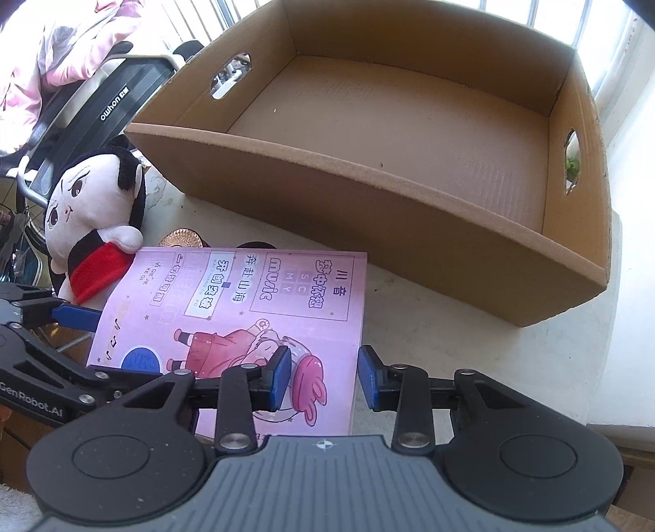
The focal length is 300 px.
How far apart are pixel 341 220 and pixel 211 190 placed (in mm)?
137

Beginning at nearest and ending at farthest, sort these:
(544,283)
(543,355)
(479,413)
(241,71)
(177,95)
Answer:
(479,413)
(544,283)
(543,355)
(177,95)
(241,71)

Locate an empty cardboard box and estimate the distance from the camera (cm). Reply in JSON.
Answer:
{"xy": [369, 213], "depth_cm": 17.0}

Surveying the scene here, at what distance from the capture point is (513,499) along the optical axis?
35 millimetres

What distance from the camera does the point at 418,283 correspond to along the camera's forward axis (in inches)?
9.29

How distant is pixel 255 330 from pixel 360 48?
37.0cm

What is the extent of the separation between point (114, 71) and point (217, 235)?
1.668 feet

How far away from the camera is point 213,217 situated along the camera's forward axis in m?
0.29

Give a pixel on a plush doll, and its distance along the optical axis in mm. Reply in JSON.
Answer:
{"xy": [90, 205], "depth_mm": 220}

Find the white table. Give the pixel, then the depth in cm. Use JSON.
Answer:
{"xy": [471, 348], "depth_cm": 21.3}

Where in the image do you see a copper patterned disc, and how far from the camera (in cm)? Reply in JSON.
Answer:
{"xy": [182, 237], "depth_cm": 24.0}

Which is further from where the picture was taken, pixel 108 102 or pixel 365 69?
pixel 108 102

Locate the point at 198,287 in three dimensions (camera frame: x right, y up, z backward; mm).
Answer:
(-81, -5, -183)

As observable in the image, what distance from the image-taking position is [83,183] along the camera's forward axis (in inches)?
8.62

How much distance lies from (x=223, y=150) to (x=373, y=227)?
0.10 meters

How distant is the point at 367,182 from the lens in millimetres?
142

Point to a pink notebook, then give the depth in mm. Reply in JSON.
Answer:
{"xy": [229, 311], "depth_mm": 169}

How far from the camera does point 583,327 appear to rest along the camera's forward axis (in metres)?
0.20

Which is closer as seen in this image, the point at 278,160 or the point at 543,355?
the point at 278,160

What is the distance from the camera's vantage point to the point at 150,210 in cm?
31.5

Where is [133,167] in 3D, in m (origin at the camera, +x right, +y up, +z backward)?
(-0.192, 0.112, -0.247)

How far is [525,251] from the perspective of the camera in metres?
0.12
